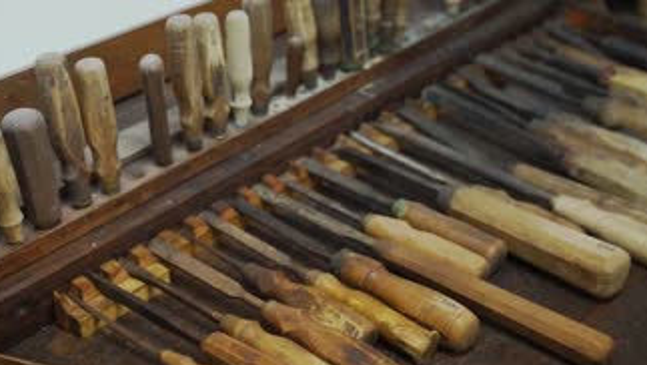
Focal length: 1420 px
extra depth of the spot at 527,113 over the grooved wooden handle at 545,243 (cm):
20.0
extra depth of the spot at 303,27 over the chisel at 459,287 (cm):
17.3
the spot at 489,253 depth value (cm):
111.2
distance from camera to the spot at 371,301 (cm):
106.6
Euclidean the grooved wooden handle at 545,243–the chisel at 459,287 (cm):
8.9
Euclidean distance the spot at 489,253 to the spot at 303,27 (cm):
27.9
